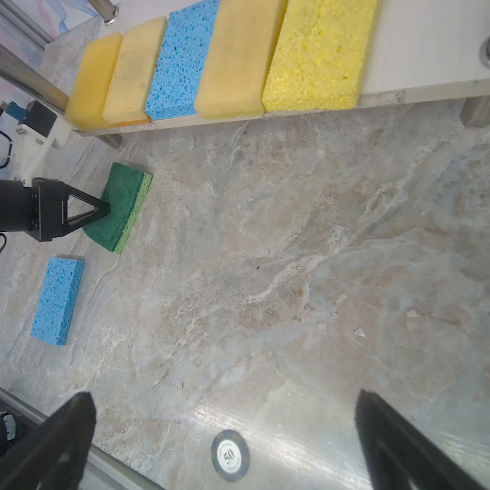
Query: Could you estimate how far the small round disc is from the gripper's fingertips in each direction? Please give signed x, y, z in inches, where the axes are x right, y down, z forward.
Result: (0.2, 5.3, 6.8)
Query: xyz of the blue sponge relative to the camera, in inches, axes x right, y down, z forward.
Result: (-9.9, 2.9, 16.8)
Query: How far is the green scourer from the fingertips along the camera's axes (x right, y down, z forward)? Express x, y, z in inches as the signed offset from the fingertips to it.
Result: (-5.6, -4.2, 12.0)
